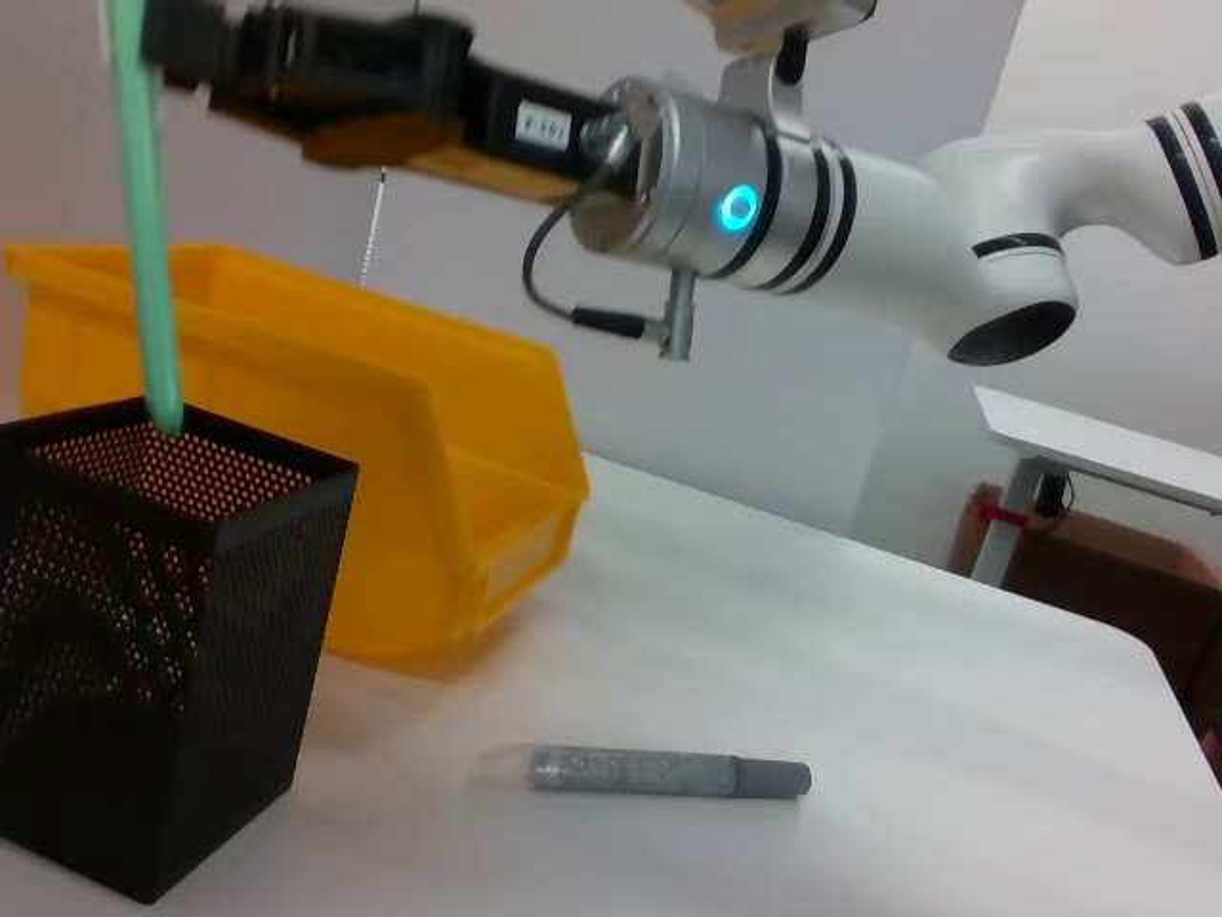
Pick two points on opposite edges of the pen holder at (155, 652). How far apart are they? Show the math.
Real size ≈ 13.4 cm
Opposite edges: (90, 880), (188, 406)
Size in pixels = √((188 - 90)² + (880 - 406)²) = 484 px
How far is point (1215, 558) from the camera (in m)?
2.56
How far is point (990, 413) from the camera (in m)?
1.98
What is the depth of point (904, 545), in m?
2.69
